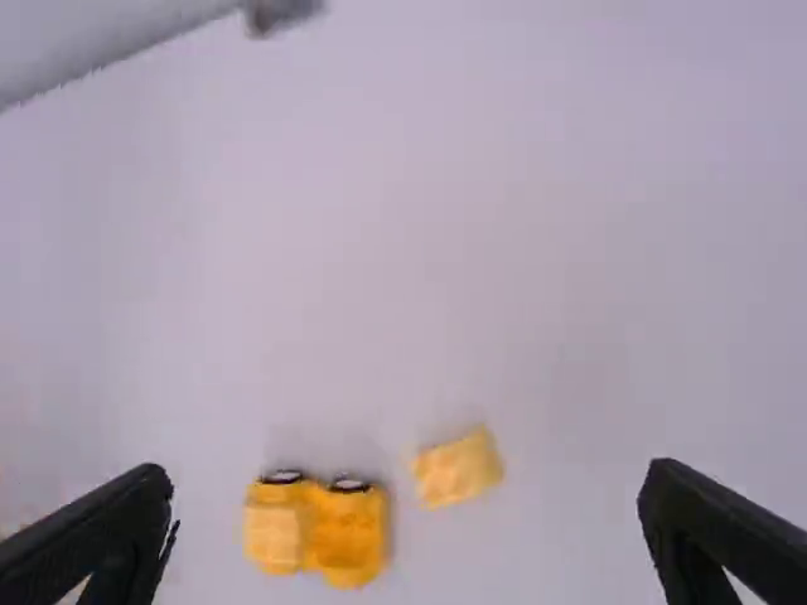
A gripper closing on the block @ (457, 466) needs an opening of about 4 cm.
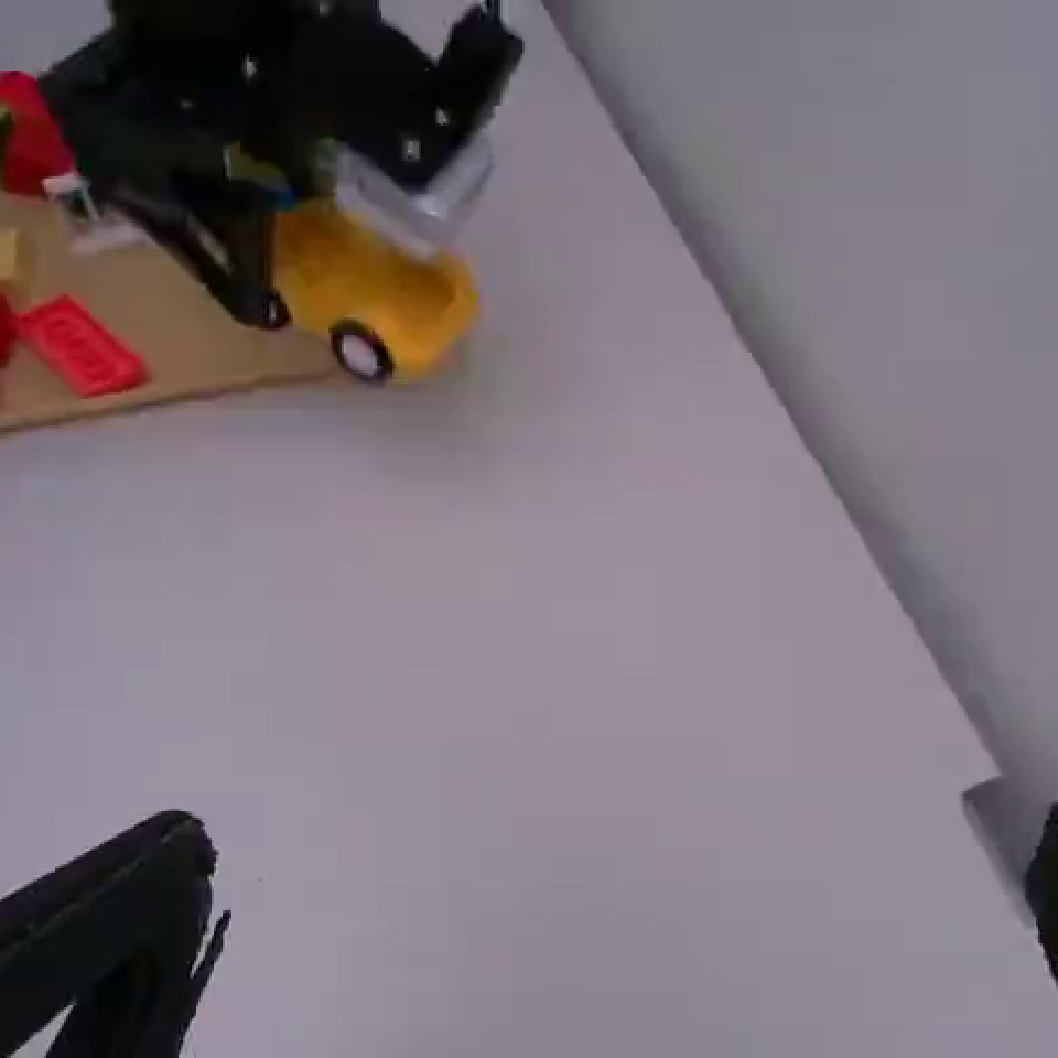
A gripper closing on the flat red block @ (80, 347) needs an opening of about 3 cm.
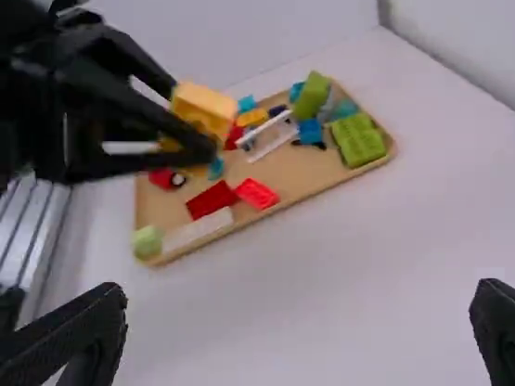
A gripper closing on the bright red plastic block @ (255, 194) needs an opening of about 4 cm.
